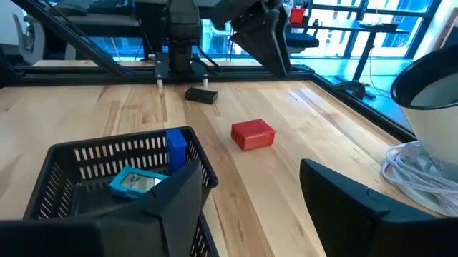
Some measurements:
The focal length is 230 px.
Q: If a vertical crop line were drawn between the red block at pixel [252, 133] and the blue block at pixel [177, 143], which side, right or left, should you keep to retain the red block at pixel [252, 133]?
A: right
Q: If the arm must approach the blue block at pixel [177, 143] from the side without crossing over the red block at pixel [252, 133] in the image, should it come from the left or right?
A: left
